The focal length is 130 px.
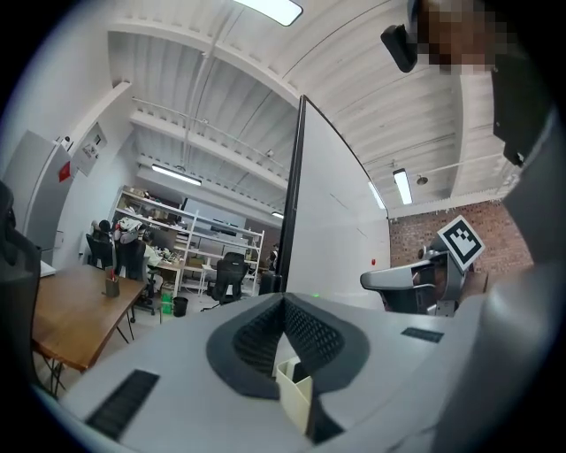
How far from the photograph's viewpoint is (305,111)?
388mm

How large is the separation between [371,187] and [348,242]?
668mm

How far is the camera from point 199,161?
9.498ft

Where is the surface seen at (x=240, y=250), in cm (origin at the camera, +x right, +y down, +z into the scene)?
(-188.1, 105.2, 543.9)

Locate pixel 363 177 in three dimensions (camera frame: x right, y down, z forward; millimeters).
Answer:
(462, -287, 696)

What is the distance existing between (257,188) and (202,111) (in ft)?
8.513

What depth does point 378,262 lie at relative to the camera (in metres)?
0.709

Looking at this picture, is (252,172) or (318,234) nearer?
(318,234)

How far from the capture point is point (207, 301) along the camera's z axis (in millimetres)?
2696

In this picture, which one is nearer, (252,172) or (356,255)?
(356,255)

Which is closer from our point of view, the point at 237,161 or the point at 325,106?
the point at 325,106

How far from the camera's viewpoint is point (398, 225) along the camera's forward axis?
3.159 m

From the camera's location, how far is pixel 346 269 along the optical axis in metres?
0.397

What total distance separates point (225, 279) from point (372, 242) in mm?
2298

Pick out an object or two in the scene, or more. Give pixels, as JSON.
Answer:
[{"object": "box", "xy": [294, 392]}]

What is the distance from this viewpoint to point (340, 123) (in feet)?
5.433

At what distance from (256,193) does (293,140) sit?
8.417 feet

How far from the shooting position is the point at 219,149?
2308mm
